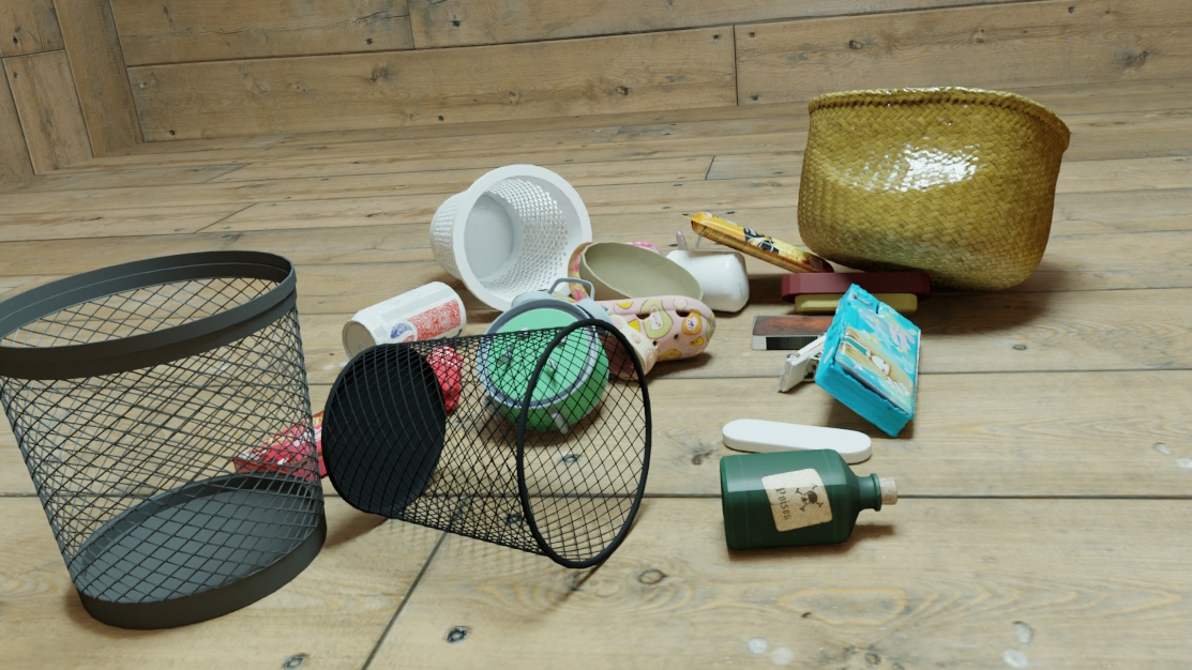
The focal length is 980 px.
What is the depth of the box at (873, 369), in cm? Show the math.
Opposite edges: (824, 337), (916, 399)
Real span ≈ 11.2 cm
Span in pixels = √((916 - 824)² + (399 - 337)²) = 111 px
Distance from the camera = focal length · real span / span in pixels = 980 · 11.2 / 111 = 98.9 cm
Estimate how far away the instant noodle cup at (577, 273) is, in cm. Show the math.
Opposite edges: (594, 291), (654, 246)
Real span ≈ 9.9 cm
Span in pixels = √((654 - 594)² + (291 - 246)²) = 75 px
Distance from the camera = focal length · real span / span in pixels = 980 · 9.9 / 75 = 129.4 cm
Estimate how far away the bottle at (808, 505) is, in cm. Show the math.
Opposite edges: (721, 505), (897, 494)
Real span ≈ 13.4 cm
Span in pixels = √((897 - 721)² + (505 - 494)²) = 176 px
Distance from the camera = focal length · real span / span in pixels = 980 · 13.4 / 176 = 74.6 cm
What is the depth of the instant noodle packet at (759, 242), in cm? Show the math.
Opposite edges: (685, 215), (833, 271)
Real span ≈ 20.6 cm
Span in pixels = √((833 - 685)² + (271 - 215)²) = 158 px
Distance from the camera = focal length · real span / span in pixels = 980 · 20.6 / 158 = 127.8 cm
